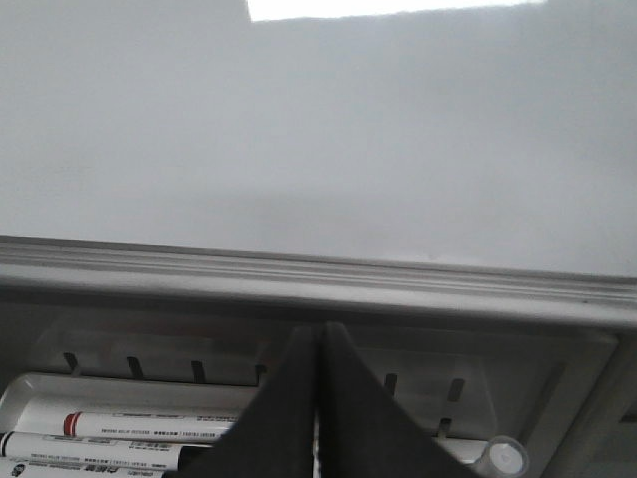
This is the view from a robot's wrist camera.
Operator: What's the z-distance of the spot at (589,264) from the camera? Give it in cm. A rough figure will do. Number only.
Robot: 19
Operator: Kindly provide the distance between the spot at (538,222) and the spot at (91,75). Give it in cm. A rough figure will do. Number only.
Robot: 19
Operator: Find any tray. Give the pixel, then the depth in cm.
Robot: (39,392), 32 centimeters
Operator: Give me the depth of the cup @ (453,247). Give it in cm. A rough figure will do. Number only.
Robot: cup not found
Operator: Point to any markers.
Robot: (150,428)
